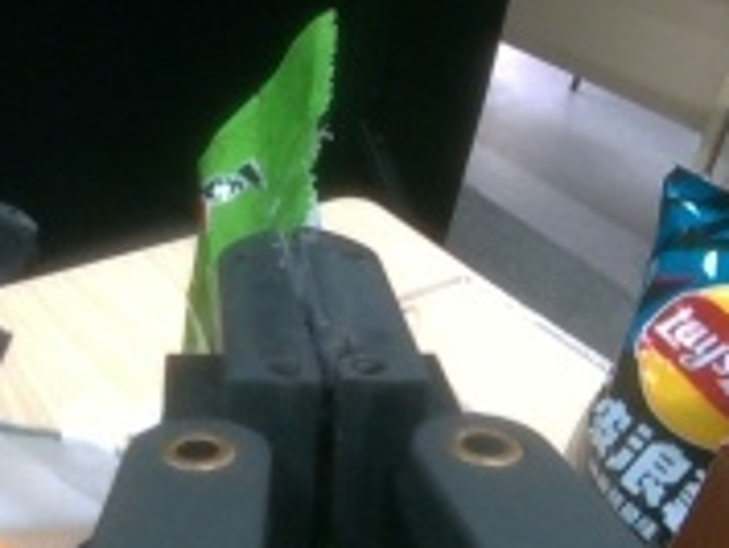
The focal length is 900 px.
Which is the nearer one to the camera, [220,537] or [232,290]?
[220,537]

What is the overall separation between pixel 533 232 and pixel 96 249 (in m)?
0.93

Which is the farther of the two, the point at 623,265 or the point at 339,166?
the point at 623,265

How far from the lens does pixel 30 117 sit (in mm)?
1329

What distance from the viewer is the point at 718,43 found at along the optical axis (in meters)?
1.63

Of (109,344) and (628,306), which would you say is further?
(628,306)

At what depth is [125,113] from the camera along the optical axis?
4.707ft

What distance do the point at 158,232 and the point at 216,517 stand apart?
5.332 ft

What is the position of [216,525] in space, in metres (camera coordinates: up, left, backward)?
(-0.017, 0.010, -0.061)

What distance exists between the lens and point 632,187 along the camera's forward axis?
2207mm

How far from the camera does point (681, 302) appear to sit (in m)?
0.33

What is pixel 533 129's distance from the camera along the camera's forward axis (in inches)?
95.02

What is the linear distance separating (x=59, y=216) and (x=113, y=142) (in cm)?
15.8

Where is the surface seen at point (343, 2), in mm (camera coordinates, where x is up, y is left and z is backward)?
(457, 38, -1510)

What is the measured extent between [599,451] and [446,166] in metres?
1.31

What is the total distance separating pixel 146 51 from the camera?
4.577 ft

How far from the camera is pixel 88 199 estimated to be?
1.48 m

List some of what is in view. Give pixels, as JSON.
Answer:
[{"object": "packet", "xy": [269, 142]}]
